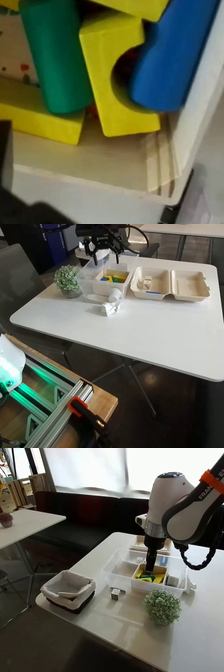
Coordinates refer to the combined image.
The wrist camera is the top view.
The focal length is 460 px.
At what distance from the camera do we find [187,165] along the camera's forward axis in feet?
0.75

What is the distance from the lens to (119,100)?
23.9 centimetres

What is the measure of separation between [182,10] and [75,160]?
0.301 feet

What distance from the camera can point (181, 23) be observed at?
8.65 inches

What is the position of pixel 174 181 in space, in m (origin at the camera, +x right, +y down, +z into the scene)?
(0.030, 0.034, 0.233)

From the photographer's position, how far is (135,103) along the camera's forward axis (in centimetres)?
24.6

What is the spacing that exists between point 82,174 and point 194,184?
0.343 ft

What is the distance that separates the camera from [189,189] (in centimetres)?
31.5

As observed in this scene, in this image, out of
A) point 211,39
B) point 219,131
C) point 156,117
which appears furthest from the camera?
point 219,131

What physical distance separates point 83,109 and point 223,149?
0.327 feet

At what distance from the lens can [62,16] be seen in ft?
0.72

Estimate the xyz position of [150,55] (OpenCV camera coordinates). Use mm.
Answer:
(18, -27, 229)

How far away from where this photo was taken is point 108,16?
0.747ft

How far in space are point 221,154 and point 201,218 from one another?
0.147 ft

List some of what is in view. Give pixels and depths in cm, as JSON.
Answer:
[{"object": "green cylinder", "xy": [56, 54], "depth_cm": 22.7}]

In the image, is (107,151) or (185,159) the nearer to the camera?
(185,159)

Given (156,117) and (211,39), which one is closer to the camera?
(211,39)

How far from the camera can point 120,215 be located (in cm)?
32.8
